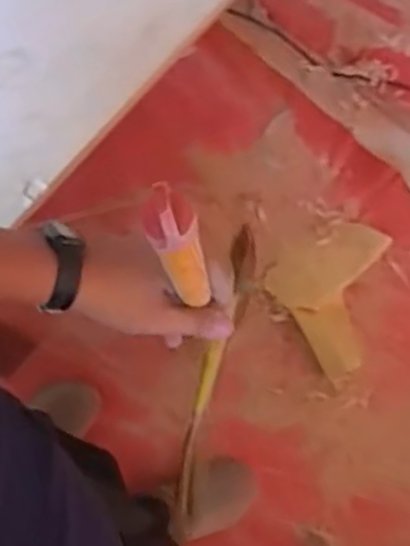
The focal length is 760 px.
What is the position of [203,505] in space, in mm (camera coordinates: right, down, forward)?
(-2, 419, 1372)

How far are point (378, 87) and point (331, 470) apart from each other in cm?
78.7

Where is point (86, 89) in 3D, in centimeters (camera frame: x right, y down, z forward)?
(-11.5, -17.9, 73.9)

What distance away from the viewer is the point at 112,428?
1.445 metres

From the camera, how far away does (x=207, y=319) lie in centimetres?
58.6

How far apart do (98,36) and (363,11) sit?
3.276 feet

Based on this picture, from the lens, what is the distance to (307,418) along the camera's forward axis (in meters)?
1.467

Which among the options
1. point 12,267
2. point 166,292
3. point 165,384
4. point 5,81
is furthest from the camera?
point 165,384

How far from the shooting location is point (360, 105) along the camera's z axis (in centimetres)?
158.9

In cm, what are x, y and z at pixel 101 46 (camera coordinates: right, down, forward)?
(-10.3, -22.5, 75.1)

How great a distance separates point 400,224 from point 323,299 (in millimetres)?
239

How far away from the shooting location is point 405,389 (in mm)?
1462

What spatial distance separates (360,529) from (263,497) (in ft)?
0.648

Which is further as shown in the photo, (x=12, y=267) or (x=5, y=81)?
(x=5, y=81)

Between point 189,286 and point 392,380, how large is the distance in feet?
3.309

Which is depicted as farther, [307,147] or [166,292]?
[307,147]

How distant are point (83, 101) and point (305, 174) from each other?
87.2 centimetres

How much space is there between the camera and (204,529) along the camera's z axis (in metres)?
1.380

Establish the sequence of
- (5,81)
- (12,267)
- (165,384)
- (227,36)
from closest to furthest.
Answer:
(12,267), (5,81), (165,384), (227,36)

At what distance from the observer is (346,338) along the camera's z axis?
4.656 ft

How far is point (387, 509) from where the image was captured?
4.786 ft

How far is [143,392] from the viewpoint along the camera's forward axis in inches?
57.01

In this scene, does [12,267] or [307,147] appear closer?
[12,267]
